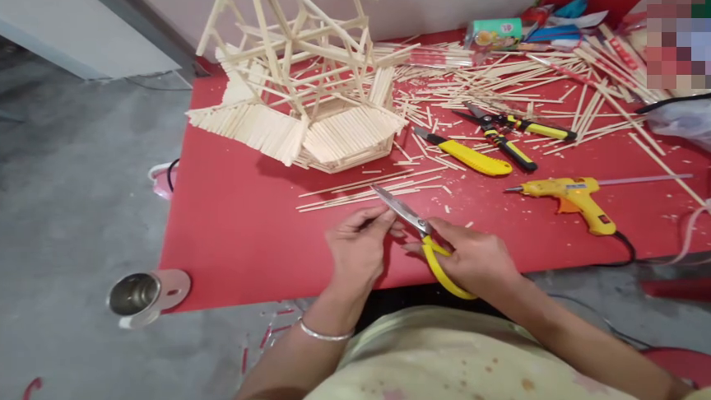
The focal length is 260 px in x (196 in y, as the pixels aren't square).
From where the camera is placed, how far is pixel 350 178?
1.415 ft

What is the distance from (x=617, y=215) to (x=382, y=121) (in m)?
0.385

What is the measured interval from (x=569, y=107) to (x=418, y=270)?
447mm

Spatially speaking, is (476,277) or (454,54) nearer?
(476,277)

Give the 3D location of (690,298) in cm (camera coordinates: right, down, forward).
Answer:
(115.2, 44.9, 82.6)

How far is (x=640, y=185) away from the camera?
34.6 cm

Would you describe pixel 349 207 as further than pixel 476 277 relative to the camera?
Yes

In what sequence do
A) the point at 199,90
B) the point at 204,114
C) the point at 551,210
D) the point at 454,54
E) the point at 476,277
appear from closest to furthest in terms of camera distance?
the point at 476,277 → the point at 204,114 → the point at 551,210 → the point at 454,54 → the point at 199,90

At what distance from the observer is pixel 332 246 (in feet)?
1.008

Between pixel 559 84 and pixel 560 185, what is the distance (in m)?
0.271

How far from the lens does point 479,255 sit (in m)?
0.272

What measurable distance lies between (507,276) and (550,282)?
0.908 m

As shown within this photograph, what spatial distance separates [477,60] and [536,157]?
0.273 m

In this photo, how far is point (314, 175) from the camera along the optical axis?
0.449 metres

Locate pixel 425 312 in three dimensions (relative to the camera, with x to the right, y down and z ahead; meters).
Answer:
(0.112, 0.230, 0.418)

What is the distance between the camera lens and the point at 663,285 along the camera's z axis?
2.788 feet

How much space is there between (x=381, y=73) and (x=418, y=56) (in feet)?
0.740

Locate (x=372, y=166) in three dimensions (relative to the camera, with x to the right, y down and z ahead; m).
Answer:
(0.031, -0.077, 0.430)

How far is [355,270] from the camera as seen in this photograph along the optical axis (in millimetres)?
290

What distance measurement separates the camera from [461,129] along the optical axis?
1.382 feet

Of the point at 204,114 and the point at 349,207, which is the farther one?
the point at 349,207

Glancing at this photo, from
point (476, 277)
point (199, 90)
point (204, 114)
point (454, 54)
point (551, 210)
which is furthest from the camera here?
point (199, 90)

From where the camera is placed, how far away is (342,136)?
289mm
